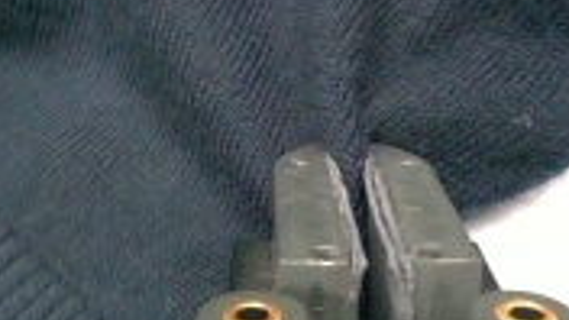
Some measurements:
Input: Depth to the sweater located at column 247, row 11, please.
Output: Looks like 5.7 inches.
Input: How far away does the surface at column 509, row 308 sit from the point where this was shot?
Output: The surface at column 509, row 308 sits about 2.9 inches away.
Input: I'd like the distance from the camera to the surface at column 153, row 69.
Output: The camera is 5.9 inches from the surface at column 153, row 69.
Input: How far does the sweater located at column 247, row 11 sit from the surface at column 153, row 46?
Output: Looks like 0.9 inches.
